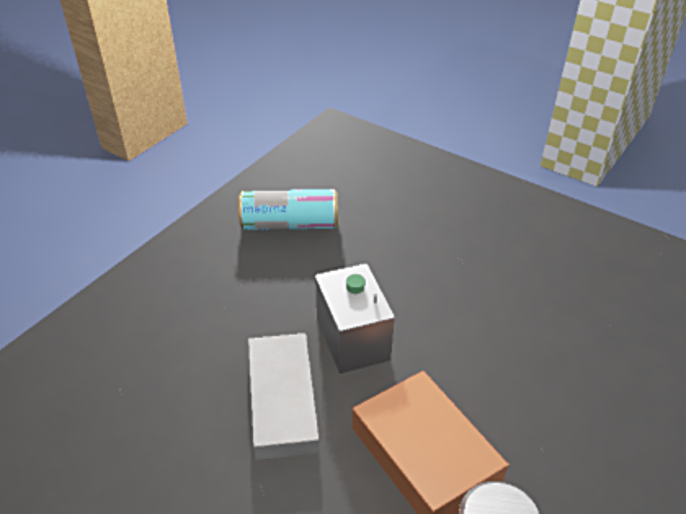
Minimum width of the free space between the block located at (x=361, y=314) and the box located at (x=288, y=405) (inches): 1.0
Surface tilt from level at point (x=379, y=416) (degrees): 0
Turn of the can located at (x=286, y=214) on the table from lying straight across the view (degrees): 2
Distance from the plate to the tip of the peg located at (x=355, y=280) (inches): 0.4
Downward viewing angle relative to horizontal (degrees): 43
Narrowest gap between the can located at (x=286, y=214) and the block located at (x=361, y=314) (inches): 5.5
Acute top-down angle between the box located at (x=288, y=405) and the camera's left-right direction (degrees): 82
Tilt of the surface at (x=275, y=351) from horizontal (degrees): 0
